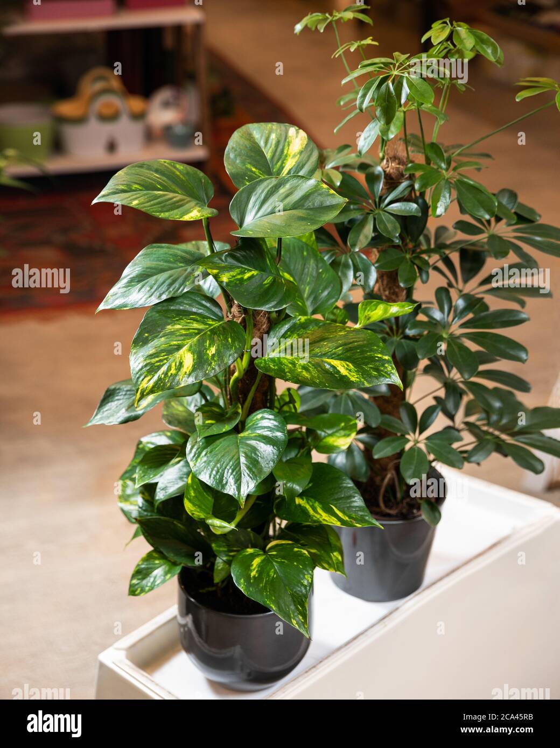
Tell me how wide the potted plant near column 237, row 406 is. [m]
0.39 m

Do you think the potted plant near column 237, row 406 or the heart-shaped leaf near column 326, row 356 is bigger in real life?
the potted plant

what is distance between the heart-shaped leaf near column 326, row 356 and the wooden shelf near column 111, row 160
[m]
3.26 m

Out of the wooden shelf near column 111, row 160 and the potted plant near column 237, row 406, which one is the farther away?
the wooden shelf

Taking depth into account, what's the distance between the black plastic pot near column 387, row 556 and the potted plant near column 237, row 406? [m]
0.44 m

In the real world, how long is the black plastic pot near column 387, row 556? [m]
0.22 m

